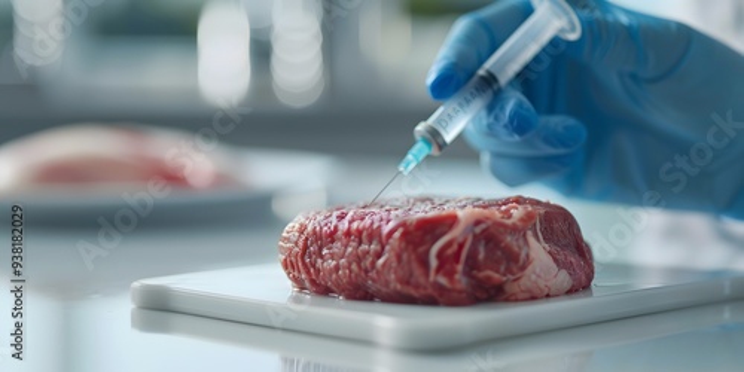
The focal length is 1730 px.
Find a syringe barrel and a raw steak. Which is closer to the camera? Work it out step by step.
Syringe barrel: at (457, 112), depth ≈ 68.1 cm
Raw steak: at (439, 250), depth ≈ 55.7 cm
Compare the depths: 55.7 < 68.1
Closer: raw steak
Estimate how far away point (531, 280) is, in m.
0.57
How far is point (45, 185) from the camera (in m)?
0.86
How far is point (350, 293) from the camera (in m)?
0.58
